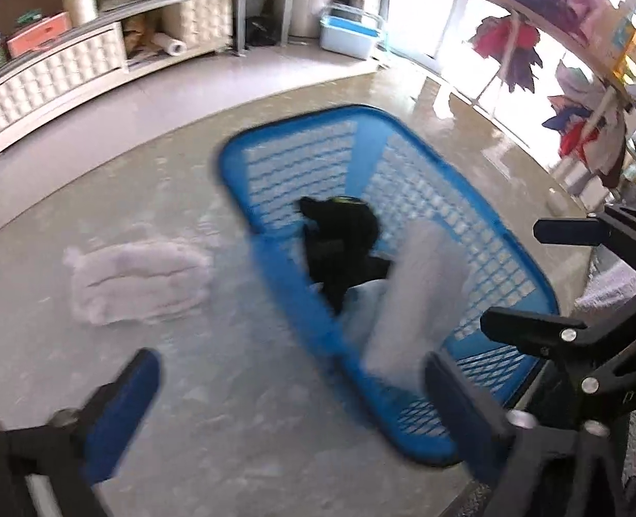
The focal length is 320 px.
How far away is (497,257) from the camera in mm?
247

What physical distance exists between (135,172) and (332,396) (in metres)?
0.365

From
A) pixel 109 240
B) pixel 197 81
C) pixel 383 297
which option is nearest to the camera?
pixel 383 297

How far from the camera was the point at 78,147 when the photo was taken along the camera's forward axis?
932 mm

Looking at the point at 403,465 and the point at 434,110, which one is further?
the point at 434,110

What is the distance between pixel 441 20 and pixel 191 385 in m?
2.154

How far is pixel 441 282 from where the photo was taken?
23.8 cm

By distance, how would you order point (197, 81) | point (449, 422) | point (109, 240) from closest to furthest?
point (449, 422), point (109, 240), point (197, 81)

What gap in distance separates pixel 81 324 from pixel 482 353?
388 millimetres

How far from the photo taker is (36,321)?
0.238 m

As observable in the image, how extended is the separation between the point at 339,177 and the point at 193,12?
58.10 inches

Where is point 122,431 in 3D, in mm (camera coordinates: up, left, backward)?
(-51, 55, -68)

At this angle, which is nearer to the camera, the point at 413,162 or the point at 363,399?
the point at 363,399

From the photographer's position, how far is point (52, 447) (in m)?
0.044

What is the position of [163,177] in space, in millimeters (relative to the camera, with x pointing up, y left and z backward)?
(106, 198, -364)

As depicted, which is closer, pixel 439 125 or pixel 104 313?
pixel 104 313

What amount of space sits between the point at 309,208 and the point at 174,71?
1.515 m

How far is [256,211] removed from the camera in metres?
0.192

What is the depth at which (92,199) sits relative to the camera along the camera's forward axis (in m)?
0.328

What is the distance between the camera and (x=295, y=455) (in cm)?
23.2

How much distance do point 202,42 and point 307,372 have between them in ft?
5.500

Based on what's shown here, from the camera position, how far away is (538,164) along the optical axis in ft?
1.821

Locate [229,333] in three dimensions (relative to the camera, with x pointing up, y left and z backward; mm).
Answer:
(-69, 81, -279)
